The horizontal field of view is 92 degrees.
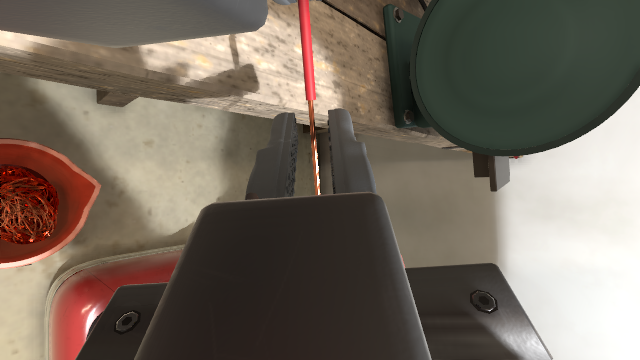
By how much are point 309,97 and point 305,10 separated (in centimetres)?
4.1

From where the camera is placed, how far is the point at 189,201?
1126 millimetres

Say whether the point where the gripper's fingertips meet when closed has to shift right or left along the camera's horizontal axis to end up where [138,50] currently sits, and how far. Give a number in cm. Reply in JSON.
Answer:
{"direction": "left", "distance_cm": 10.2}

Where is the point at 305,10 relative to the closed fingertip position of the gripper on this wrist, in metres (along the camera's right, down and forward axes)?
(-0.003, -0.052, -0.017)

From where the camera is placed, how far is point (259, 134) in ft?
4.47

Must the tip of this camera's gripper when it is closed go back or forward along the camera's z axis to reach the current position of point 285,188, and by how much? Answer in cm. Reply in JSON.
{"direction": "back", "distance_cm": 5.8}

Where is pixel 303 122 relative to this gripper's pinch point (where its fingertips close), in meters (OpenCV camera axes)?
(-0.014, -0.034, 0.173)

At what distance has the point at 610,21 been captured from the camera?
0.19 m

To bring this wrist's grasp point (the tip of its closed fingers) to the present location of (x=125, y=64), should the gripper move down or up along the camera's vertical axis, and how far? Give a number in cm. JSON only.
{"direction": "up", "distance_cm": 3.6}

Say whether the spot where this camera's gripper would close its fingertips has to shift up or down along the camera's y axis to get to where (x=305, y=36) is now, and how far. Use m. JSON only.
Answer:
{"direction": "up", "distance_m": 0.041}

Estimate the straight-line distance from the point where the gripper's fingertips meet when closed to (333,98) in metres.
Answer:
0.15

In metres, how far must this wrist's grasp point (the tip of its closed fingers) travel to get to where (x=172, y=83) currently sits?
0.10

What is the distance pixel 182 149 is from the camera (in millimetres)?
1113

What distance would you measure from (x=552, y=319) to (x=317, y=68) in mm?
1143

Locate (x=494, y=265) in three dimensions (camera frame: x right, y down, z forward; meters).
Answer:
(0.036, 0.018, 0.063)

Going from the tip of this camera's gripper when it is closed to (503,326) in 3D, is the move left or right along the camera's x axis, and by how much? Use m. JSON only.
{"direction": "right", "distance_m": 0.036}

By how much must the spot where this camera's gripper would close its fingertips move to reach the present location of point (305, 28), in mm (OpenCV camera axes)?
(-3, -45, -15)

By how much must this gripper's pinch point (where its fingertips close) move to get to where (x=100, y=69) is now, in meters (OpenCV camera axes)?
(-0.119, -0.032, 0.006)

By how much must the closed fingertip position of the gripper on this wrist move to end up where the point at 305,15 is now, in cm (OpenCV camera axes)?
(-0.3, -5.0, -1.7)
